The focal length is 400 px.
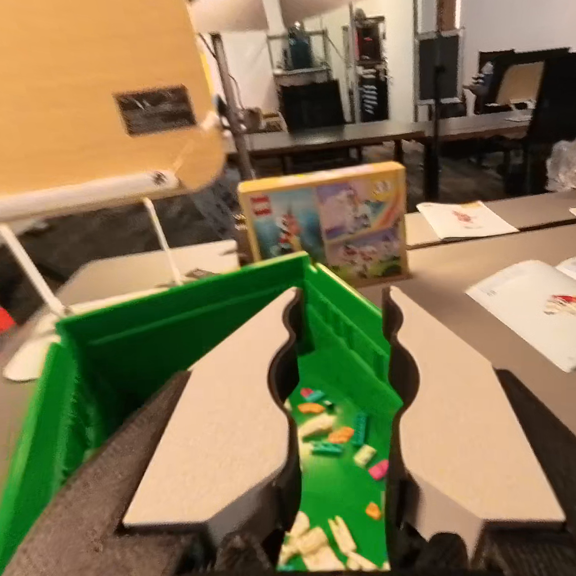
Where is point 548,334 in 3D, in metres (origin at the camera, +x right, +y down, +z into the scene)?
(0.258, 0.046, 0.351)

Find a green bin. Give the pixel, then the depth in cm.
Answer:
(161, 334), 35.8 cm

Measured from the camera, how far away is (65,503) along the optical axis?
68 mm

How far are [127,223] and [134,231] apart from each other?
15.61 inches

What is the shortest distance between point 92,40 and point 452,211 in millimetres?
575

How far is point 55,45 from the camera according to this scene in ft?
1.46

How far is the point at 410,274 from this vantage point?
0.52 m

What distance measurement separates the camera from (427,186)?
265.9 centimetres

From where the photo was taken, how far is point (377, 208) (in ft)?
1.57

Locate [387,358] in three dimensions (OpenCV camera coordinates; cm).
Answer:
(6.9, 4.7, 25.1)

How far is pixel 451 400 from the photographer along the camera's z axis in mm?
79

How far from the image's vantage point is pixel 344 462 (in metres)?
0.27

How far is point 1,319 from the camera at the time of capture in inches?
57.90

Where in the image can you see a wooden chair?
(28, 73)
